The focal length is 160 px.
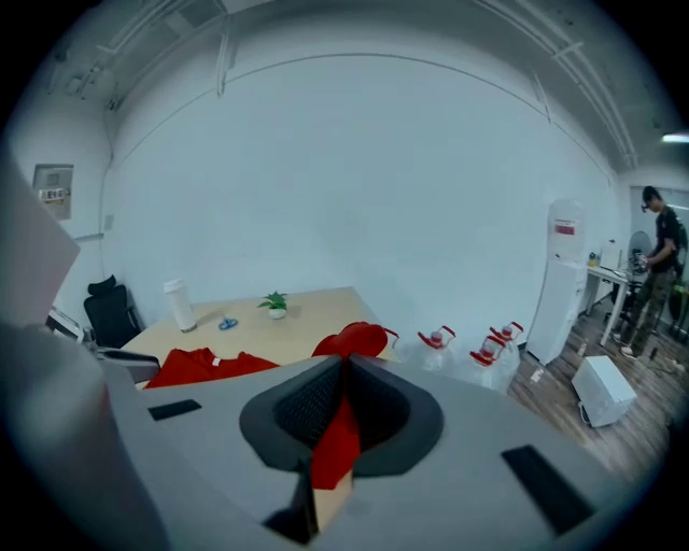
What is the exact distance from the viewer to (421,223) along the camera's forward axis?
0.77 m

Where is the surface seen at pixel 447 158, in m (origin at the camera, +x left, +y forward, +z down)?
(-0.541, 0.673, -0.618)

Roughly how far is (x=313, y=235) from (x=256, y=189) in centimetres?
38.7

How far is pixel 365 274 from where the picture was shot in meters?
0.83

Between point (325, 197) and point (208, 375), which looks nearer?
point (208, 375)

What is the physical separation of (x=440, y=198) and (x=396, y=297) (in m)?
0.58

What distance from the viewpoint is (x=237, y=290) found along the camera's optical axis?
849mm

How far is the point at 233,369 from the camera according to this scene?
30.8 centimetres

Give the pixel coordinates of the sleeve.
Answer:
(350, 341)

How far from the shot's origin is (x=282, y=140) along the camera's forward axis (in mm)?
654

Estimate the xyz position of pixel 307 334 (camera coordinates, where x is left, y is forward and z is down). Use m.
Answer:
(0.115, 0.471, 0.180)

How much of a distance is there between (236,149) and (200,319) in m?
0.88

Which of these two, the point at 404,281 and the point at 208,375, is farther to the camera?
the point at 404,281

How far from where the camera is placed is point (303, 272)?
0.83 meters

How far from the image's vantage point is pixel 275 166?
690mm

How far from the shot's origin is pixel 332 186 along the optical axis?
0.72 meters

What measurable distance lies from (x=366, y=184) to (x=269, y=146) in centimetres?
53.8
